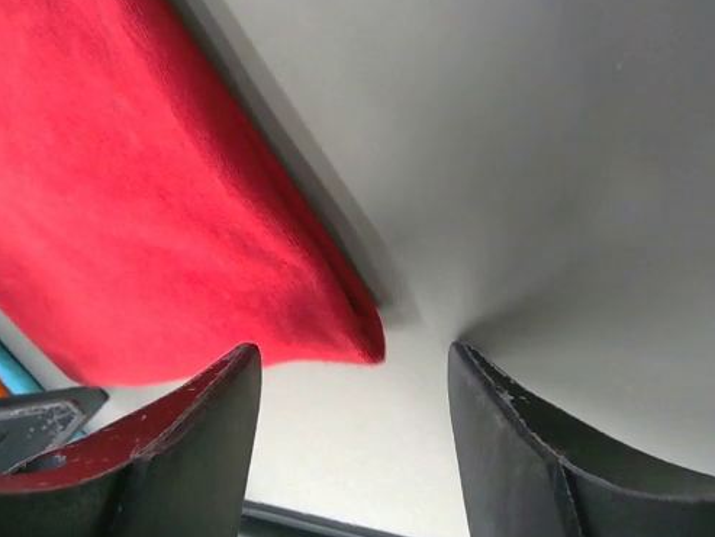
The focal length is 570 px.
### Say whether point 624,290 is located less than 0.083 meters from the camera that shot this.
no

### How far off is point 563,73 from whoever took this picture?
95 millimeters

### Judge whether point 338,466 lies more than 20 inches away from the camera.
no

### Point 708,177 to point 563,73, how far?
29 millimeters

